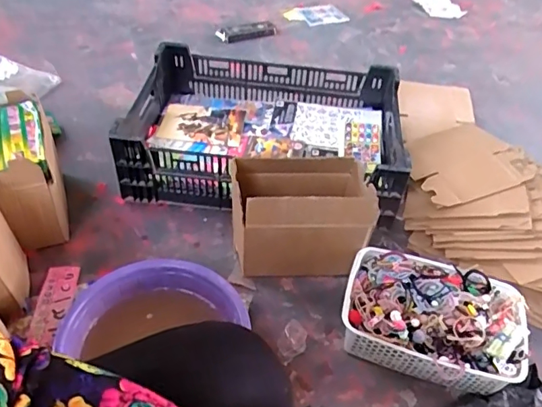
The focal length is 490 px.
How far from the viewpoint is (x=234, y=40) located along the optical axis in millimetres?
1566

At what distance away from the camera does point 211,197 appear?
1.05 m

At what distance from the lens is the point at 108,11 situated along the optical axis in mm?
1783

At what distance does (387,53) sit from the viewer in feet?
5.31

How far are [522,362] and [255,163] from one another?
1.780 feet

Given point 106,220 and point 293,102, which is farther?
point 293,102

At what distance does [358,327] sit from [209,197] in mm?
432

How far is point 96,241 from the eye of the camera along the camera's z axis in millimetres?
1041

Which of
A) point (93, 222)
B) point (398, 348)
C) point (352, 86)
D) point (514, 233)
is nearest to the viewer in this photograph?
point (398, 348)

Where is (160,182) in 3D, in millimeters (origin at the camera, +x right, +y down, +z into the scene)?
(-238, -44, 1046)

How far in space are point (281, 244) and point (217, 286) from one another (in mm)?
137

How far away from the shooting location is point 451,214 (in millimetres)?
991

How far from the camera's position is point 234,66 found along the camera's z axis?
48.19 inches

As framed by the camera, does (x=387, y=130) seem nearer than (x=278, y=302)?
No

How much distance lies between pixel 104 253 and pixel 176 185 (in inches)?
8.12

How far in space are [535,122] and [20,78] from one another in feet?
4.99

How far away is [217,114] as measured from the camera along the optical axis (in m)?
1.21

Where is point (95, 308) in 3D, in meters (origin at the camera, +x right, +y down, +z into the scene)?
(-0.300, 0.180, 0.833)

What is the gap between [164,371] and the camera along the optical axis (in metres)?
0.34

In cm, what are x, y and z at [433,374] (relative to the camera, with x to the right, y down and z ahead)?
(26.4, 27.8, 79.1)

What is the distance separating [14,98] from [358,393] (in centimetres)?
90.4

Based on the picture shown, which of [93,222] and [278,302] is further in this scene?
[93,222]

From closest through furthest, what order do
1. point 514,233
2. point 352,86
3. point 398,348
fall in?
point 398,348 → point 514,233 → point 352,86
